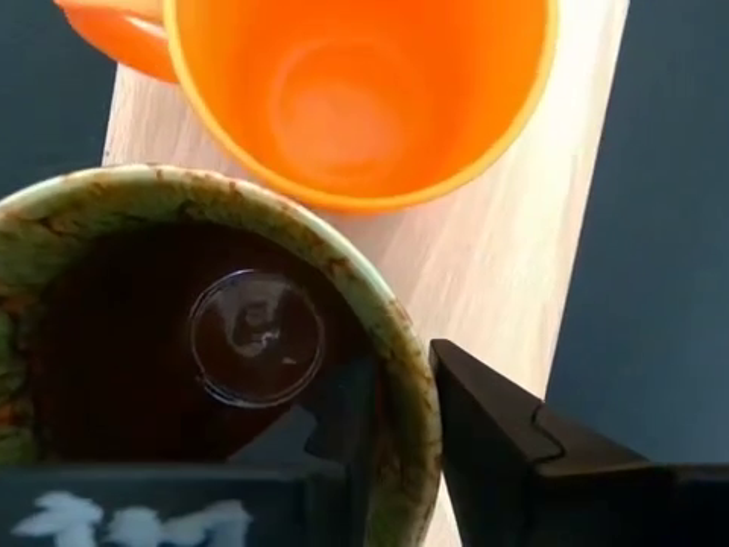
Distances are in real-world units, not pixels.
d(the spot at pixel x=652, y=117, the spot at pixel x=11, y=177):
31.8 centimetres
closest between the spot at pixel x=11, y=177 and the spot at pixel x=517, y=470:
the spot at pixel x=517, y=470
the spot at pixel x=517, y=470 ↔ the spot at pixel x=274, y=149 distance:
15.8 centimetres
